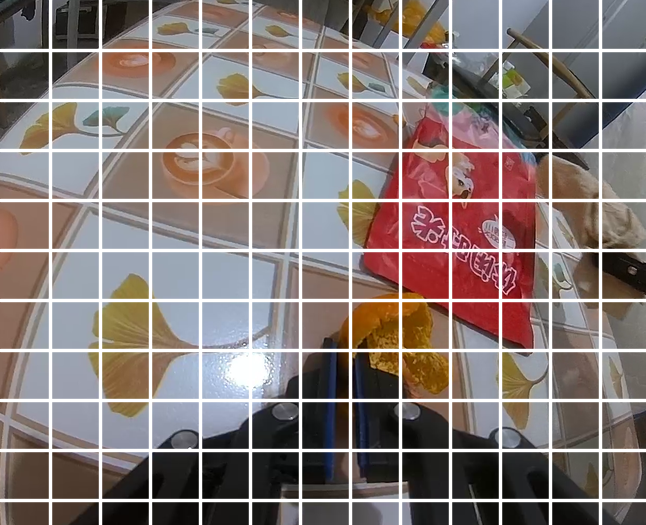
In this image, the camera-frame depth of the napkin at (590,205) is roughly 6.7 inches.
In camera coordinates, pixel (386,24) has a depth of 40.9 inches.
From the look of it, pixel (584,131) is 52.0 inches from the camera.
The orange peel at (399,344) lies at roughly 4.3 inches from the camera.
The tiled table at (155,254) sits 4.7 inches from the camera.
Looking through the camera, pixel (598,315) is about 10.0 inches away.
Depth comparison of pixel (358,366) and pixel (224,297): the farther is pixel (224,297).
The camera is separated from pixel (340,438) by 4.3 inches.
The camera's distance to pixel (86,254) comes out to 4.1 inches.
